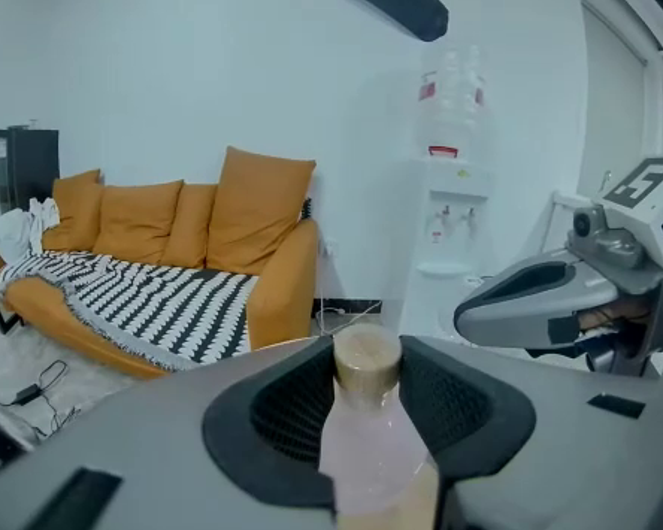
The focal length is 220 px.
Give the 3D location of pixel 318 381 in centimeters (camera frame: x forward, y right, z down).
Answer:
(9.3, -0.6, 5.0)

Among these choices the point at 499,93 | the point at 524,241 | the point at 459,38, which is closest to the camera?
the point at 459,38

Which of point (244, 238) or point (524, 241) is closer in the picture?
point (244, 238)

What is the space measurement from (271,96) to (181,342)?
1.01m

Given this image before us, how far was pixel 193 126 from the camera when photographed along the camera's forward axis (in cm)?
89.4

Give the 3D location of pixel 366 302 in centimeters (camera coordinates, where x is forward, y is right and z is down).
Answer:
(130.3, 20.1, 22.1)

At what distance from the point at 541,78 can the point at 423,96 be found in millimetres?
914

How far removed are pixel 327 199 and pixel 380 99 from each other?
0.53 m

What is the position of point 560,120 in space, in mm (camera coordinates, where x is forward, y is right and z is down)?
(744, 1359, -827)

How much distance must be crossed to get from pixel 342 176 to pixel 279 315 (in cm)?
75.0

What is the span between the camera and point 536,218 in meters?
1.01

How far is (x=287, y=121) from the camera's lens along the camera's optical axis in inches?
34.99

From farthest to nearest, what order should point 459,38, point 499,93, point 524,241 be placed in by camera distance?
point 524,241
point 499,93
point 459,38

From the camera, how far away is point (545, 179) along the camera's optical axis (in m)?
0.91

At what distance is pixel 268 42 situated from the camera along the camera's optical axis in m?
0.72

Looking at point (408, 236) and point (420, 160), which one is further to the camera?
point (408, 236)

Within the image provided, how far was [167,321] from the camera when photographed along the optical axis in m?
0.60

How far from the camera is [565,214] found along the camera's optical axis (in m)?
0.88

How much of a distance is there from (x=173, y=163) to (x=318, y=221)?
2.665ft

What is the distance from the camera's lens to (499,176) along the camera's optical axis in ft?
3.08

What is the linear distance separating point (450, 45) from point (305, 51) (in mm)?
631

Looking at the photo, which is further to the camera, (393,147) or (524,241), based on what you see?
(524,241)

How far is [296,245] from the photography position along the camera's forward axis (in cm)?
74.2
